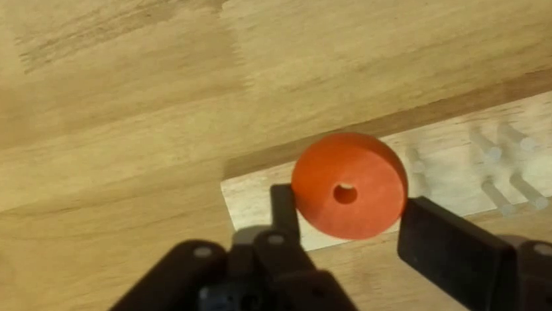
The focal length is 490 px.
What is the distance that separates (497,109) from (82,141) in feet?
0.788

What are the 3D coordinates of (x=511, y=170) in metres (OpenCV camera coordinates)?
(0.124, 0.008, 0.259)

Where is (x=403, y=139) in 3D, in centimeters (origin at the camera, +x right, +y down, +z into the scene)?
(6.8, -0.8, 26.2)

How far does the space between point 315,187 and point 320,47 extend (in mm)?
134

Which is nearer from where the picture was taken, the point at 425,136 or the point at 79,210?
the point at 425,136

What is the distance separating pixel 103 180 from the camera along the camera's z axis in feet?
1.002

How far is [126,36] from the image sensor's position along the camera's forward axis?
28.3cm

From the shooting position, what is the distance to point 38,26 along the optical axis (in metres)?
0.289

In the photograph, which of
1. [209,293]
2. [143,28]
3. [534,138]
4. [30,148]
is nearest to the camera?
[209,293]

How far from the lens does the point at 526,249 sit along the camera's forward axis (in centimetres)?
12.4

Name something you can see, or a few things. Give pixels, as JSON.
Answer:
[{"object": "orange ring", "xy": [365, 191]}]

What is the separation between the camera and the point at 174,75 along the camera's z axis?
0.930 ft

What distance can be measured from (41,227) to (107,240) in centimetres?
4.7

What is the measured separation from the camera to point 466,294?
11.2 cm

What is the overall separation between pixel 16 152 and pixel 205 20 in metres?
0.152

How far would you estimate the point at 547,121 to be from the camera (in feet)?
0.821

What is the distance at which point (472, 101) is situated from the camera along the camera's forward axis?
264 mm

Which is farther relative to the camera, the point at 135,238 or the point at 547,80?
the point at 135,238
